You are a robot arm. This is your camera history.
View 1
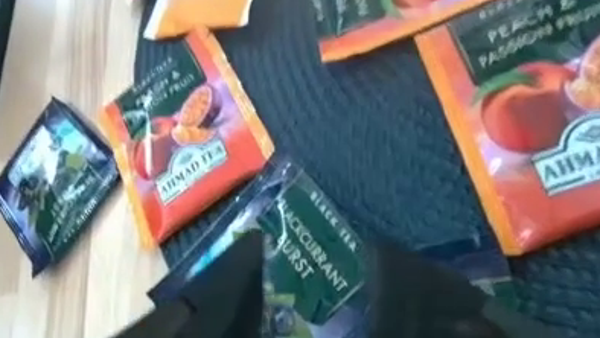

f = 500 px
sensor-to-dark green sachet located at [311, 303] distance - 0.15m
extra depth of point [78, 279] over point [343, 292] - 0.06m
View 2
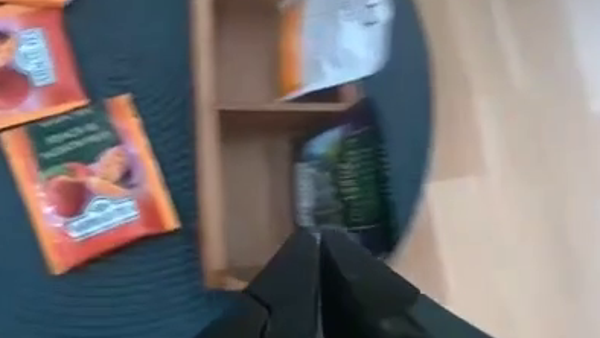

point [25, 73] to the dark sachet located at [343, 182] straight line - 0.17m
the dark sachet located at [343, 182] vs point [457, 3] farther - point [457, 3]
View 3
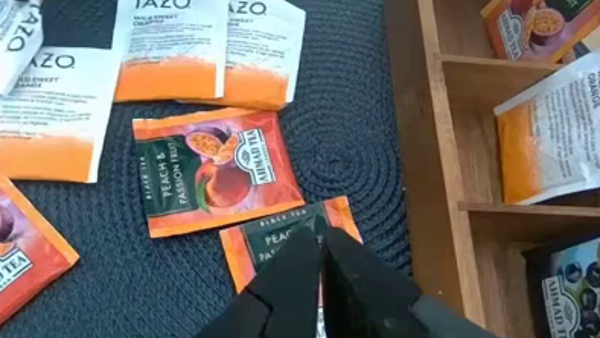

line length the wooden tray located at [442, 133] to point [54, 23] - 0.22m
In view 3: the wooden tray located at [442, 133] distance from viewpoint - 0.22m
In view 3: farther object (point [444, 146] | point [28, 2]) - point [28, 2]
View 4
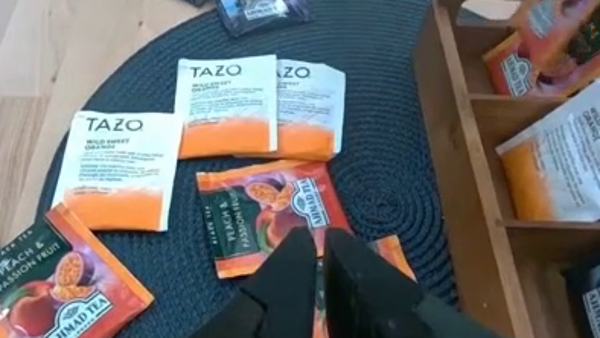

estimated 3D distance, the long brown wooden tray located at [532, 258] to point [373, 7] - 0.22m
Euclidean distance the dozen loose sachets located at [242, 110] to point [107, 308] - 0.14m
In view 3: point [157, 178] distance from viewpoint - 0.24m
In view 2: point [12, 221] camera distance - 0.24m
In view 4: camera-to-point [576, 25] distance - 0.28m
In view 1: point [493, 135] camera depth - 0.14m
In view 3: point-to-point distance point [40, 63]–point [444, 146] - 0.21m
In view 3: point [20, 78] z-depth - 0.25m
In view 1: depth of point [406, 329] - 0.09m
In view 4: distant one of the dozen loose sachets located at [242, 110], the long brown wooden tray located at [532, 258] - the dozen loose sachets
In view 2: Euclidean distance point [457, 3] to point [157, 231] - 0.24m
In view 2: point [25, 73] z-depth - 0.25m
